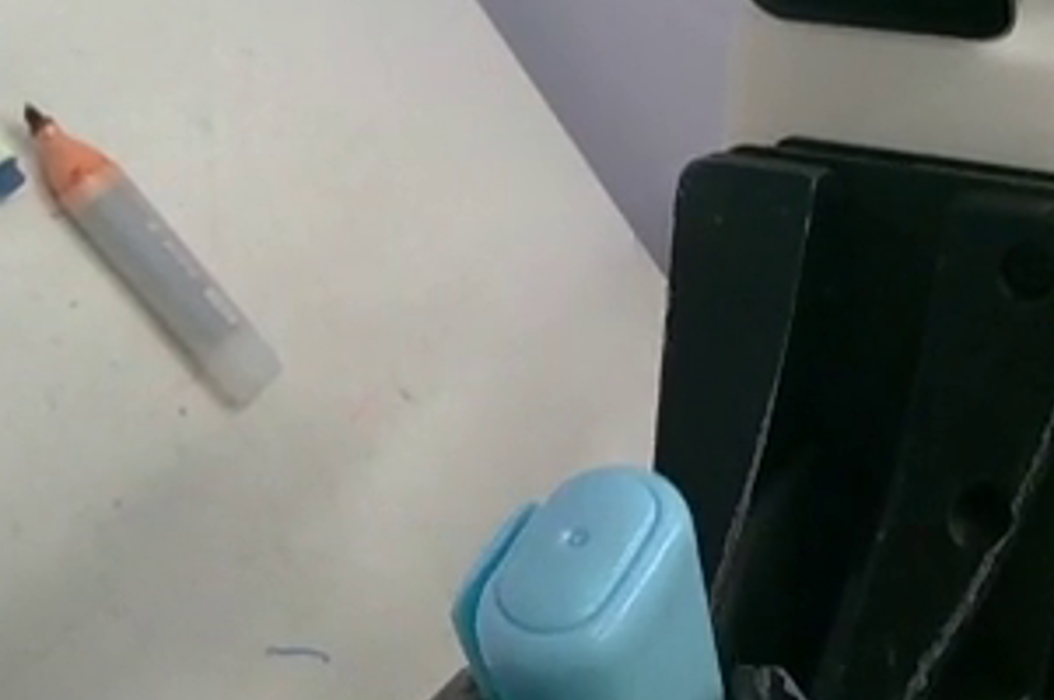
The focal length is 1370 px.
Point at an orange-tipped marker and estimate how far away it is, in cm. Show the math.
Position in the image: (96, 194)
Edge pixels: (26, 111), (261, 389)
Size in pixels = √((261 − 26)² + (389 − 111)²) = 364 px
True size ≈ 10.2 cm
Distance from the camera = focal length × true size / size in pixels = 1370 × 10.2 / 364 = 38.4 cm
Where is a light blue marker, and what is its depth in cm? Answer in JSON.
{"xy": [586, 624], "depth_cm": 11.7}
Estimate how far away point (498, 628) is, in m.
0.118
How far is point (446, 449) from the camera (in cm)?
50.9
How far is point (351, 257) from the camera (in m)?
0.514
